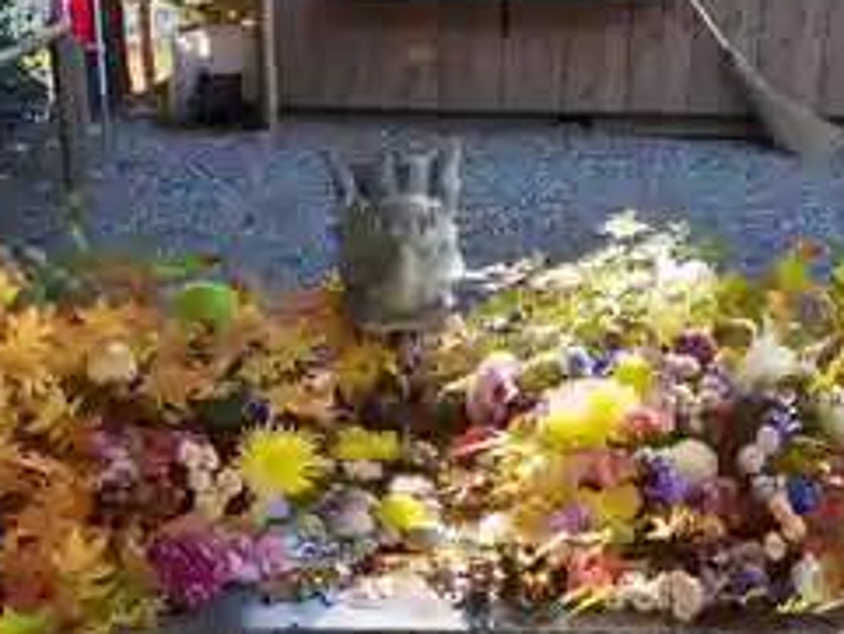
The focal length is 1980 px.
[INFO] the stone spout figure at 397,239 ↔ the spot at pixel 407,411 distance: 0.25 meters
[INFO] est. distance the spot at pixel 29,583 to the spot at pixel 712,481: 0.80 meters
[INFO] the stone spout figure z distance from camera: 2.48 meters
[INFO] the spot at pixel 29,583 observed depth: 2.24 meters
